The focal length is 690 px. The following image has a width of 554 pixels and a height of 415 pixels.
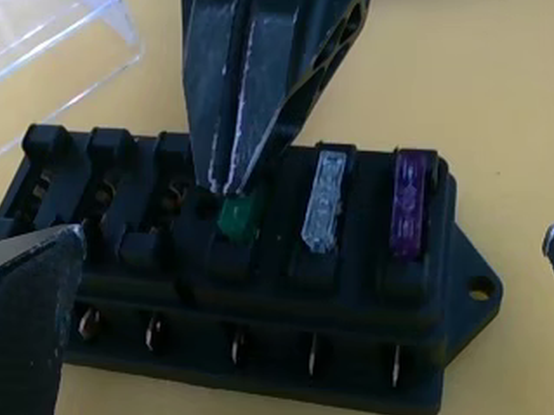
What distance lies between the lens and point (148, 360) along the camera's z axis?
5.50 inches

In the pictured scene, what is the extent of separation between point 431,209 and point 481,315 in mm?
29

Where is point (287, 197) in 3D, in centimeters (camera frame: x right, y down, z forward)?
(0.2, -0.2, 13.2)

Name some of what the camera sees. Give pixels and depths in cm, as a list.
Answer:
- green fuse [235, 217]: 12.4 cm
- purple fuse [408, 205]: 12.1 cm
- fuse box [250, 280]: 12.4 cm
- grey fuse [327, 198]: 12.5 cm

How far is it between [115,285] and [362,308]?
0.048 metres

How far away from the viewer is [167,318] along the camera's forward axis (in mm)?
138

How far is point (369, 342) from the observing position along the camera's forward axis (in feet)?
0.425

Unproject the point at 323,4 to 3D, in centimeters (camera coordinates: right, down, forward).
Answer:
(0.8, -3.2, 10.9)

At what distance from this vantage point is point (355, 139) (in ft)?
0.567

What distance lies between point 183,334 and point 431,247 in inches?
2.12

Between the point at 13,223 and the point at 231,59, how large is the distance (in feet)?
0.223

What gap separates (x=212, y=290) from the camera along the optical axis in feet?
0.408

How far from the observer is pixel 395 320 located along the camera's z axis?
11.8 cm

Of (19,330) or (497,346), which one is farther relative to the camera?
(497,346)

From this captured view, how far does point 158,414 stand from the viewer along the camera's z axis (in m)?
0.146

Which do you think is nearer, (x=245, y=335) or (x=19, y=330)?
(x=19, y=330)

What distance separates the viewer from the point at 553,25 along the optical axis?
18.7 centimetres

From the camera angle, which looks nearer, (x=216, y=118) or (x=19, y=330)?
(x=19, y=330)
